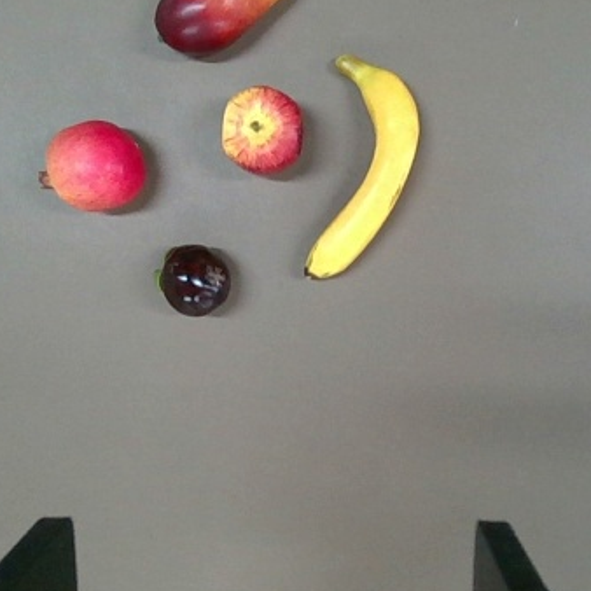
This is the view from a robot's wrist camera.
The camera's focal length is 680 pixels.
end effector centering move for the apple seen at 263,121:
Left 3.3 centimetres; up 16.9 centimetres
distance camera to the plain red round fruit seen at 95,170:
54.2 centimetres
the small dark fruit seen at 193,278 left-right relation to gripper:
Left
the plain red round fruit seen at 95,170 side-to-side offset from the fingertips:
Left 16.8 centimetres
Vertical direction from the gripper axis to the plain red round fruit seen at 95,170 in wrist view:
Up
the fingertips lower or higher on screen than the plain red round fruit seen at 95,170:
Lower
